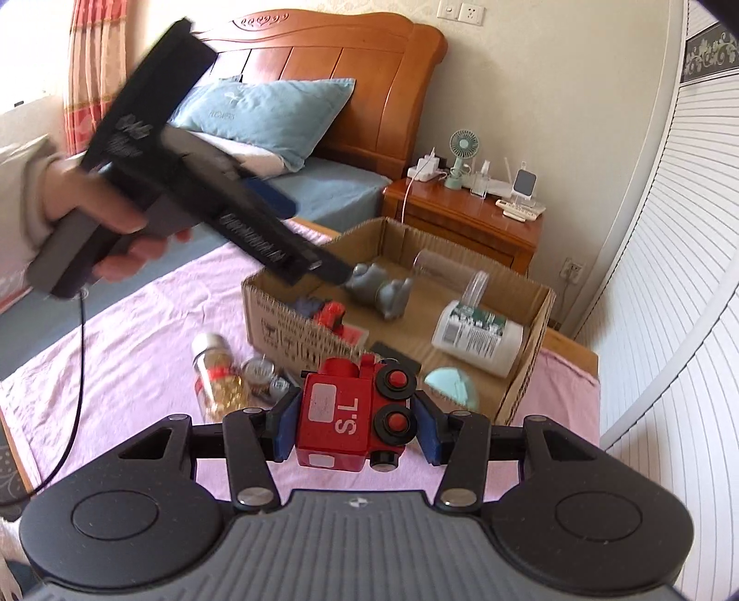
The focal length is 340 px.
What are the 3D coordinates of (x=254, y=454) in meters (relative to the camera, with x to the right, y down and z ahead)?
(-0.024, 0.032, 0.073)

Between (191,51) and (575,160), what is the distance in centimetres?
126.2

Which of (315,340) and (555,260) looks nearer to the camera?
(315,340)

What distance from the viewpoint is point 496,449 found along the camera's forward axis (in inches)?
3.41

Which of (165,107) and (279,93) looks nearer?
(165,107)

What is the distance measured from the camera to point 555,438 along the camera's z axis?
3.05 inches

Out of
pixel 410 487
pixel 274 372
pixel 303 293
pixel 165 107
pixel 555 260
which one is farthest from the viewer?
pixel 555 260

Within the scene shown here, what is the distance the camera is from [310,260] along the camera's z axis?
0.570ft

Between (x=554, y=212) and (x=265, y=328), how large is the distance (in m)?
1.190

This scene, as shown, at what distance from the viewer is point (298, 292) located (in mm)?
374

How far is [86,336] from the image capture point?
0.313m

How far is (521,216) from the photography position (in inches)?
36.88

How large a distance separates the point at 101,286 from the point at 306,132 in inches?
31.73

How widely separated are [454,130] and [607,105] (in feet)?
1.957

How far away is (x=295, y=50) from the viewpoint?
1.096m

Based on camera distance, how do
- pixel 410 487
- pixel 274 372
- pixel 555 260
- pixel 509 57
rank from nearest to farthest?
pixel 410 487 < pixel 274 372 < pixel 509 57 < pixel 555 260

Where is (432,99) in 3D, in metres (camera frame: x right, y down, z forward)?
(0.277, -0.812, 1.075)

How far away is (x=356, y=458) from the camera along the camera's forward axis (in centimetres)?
12.2

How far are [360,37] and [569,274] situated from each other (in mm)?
1215

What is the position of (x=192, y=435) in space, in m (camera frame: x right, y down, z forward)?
(-0.047, 0.033, 0.086)

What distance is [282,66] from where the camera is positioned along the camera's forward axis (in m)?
1.139

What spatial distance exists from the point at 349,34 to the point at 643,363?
141.8cm

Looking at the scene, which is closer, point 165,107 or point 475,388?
point 165,107
